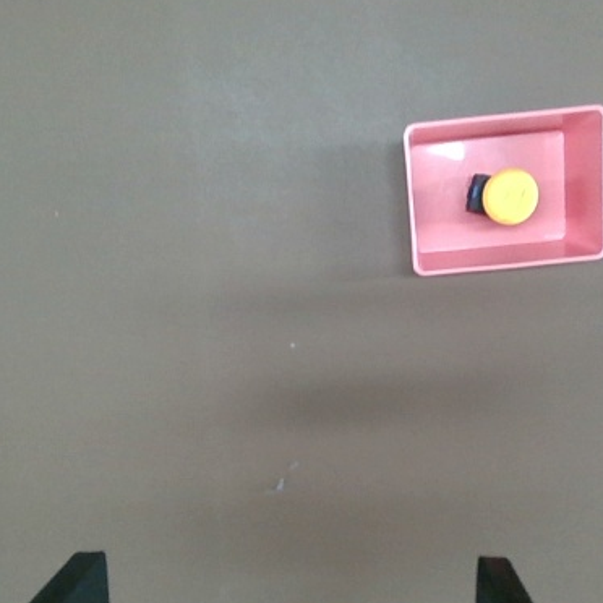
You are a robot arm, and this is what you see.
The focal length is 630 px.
Query: Does the TCP fall short of the pink box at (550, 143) after 70 centimetres along its heading? Yes or no?
Result: No
Query: Before approaching the pink box, how far must I move horizontally and vertically to be lined up? (in cm)
Result: Right: 19 centimetres, then up: 18 centimetres
Query: find the forward offset of the yellow button from the fingertips along the approach axis
(in cm)
Result: 29 centimetres
Query: Compute the x-y correction (gripper frame, no approach) needed to point the gripper at the yellow button. (in cm)
Result: Right: 13 centimetres, then up: 13 centimetres
